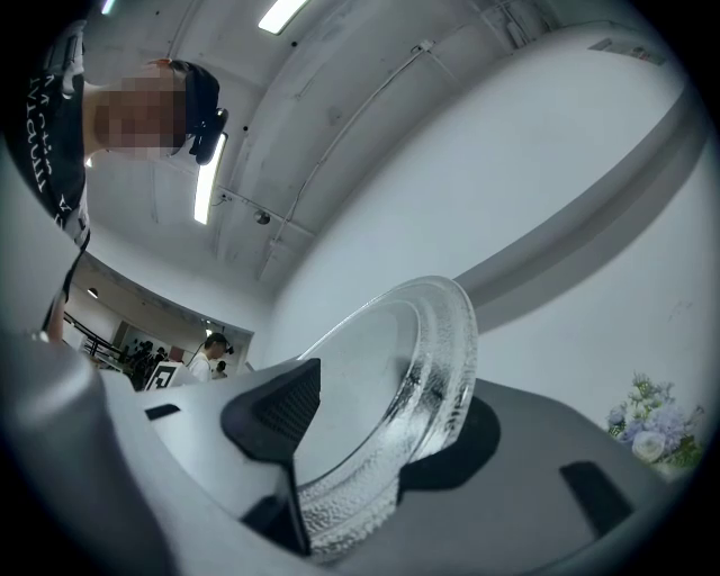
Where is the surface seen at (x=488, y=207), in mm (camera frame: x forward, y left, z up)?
(479, -446, 265)

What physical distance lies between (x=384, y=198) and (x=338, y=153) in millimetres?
914

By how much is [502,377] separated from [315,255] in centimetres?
189.1

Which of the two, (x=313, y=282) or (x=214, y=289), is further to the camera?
(x=214, y=289)

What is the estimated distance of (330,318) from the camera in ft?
3.440

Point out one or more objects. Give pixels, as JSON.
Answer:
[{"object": "plate", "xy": [422, 348]}]

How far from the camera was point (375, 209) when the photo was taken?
116.4 centimetres

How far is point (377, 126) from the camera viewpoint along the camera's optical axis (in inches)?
50.37

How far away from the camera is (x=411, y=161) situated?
3.400 ft

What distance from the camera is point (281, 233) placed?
233.0 cm

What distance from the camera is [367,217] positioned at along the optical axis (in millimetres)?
1219

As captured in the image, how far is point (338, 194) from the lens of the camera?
1.851 meters

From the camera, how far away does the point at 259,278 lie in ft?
10.210

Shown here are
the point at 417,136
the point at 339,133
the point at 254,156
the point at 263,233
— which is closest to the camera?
the point at 417,136

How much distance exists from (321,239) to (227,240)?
187.4 centimetres

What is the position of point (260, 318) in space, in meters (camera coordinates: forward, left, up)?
(3.002, 1.949, -0.689)

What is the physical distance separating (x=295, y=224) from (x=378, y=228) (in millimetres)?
1597

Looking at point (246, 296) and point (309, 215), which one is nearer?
point (309, 215)
